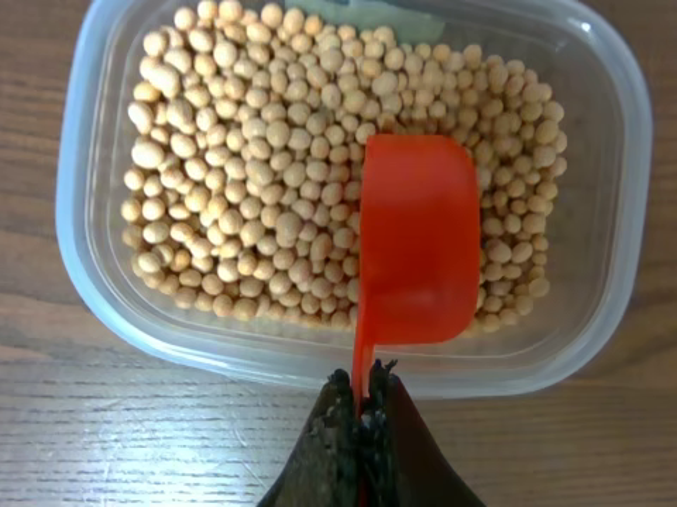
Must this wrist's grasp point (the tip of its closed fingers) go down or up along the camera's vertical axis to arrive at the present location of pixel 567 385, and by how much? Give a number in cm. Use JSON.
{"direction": "down", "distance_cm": 2.6}

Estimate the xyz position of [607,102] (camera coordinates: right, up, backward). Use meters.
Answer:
(0.080, 0.045, -0.133)

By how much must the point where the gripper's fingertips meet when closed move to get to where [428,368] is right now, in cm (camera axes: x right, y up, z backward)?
(2.5, 0.0, -3.9)

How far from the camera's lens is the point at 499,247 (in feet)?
0.476

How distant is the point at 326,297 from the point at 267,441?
0.091 meters

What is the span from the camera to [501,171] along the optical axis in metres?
0.143

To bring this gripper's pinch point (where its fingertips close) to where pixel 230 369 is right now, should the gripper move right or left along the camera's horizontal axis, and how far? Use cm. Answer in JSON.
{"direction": "left", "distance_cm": 3.1}

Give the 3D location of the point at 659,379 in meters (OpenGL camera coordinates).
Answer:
(0.151, -0.059, -0.211)

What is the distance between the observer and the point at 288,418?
0.647 ft

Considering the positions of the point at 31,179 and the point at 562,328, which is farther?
the point at 31,179

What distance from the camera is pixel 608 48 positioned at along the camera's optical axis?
0.128 meters

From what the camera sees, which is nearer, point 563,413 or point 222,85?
point 222,85

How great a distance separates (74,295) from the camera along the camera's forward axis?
0.188m

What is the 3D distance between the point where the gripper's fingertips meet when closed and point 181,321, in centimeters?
5.9

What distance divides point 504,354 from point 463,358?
1.3cm

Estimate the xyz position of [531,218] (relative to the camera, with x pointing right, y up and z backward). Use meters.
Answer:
(0.062, 0.011, -0.145)

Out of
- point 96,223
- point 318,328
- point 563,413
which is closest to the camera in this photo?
point 96,223

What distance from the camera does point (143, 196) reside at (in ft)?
0.440

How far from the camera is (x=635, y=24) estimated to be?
204 mm

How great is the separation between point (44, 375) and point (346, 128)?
0.158 m

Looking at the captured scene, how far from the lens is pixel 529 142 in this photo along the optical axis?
144 millimetres

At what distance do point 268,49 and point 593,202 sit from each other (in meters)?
0.110

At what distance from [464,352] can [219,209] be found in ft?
0.282

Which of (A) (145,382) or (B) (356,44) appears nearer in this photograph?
(B) (356,44)

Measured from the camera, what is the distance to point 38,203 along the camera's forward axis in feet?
0.607

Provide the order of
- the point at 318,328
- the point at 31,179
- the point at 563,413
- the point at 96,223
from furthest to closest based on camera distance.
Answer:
the point at 563,413, the point at 31,179, the point at 318,328, the point at 96,223

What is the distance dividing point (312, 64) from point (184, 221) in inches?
2.40
